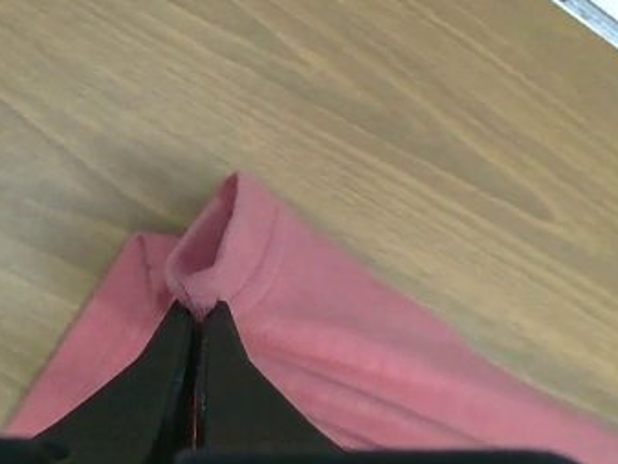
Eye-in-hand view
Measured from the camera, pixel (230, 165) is 24.6 centimeters away.
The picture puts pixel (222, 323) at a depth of 12.6 centimeters.
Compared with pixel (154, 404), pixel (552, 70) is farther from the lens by 19.5 centimeters.
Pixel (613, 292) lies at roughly 28.9 centimeters from the camera.
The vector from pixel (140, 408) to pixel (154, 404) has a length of 0.2 centimeters.
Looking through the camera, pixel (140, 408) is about 8.7 centimeters away.
